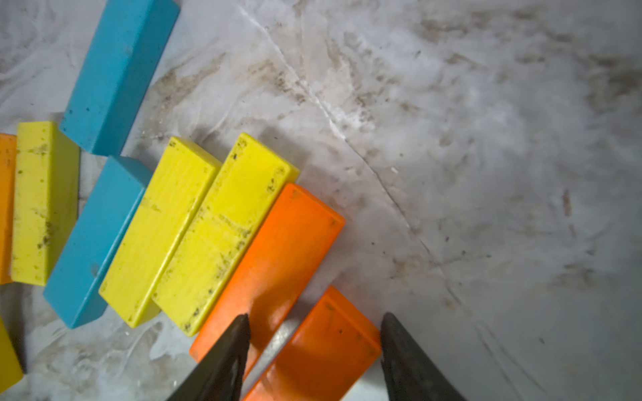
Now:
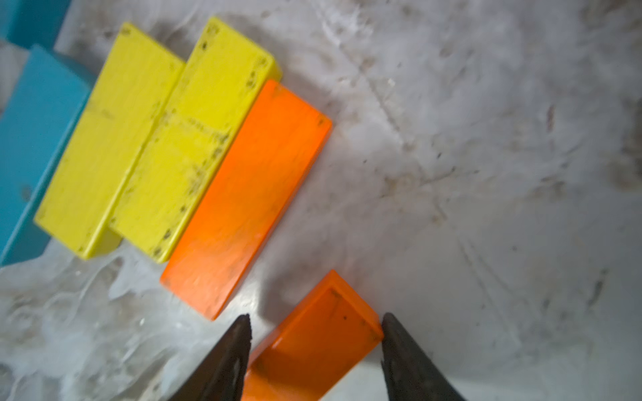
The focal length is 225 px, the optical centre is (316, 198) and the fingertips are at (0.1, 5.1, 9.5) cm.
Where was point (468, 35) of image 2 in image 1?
[468, 125]
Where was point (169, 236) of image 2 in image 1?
[197, 314]
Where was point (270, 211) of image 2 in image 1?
[286, 299]
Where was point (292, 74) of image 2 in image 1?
[304, 165]
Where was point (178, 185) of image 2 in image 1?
[207, 270]
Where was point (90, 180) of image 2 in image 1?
[140, 261]
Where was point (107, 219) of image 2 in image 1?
[150, 293]
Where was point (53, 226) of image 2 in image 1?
[111, 297]
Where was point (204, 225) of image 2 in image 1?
[227, 306]
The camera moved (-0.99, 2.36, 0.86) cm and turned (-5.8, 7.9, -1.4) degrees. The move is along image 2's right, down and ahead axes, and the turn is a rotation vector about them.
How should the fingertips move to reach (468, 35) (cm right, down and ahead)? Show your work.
In image 1: (468, 125)
Lens distortion: small
With the camera's turn undone = (468, 125) rotated by (5.8, -7.9, 1.4) degrees = (433, 109)
Disparity in y = 109 - 35 = 74 px
Pixels from centre = 109 - 198 = -89 px
Depth = (focal length * move down - pixels from centre * move ahead) / disparity = (225 * 2.36 - (-89) * 0.86) / 74 = (531 - (-76.54)) / 74 = 607.54 / 74 = 8.2 cm
Right of the camera ~ 5.6 cm
Down from the camera ~ -5.6 cm
Offset = (right, down, depth) - fingertips = (5.6, -5.6, 8.2) - (0.1, 5.1, 9.5) = (5.5, -10.7, -1.3) cm
Would the fingertips close on that exact spot? no
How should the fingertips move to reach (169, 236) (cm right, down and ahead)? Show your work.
In image 1: (197, 314)
Lens distortion: small, but non-square pixels can throw off triangulation
Depth by eye ~ 9.3 cm
Right of the camera ~ -6.1 cm
Down from the camera ~ 1.4 cm
Offset = (right, down, depth) - fingertips = (-6.1, 1.4, 9.3) - (0.1, 5.1, 9.5) = (-6.2, -3.7, -0.2) cm
Would the fingertips close on that exact spot? no
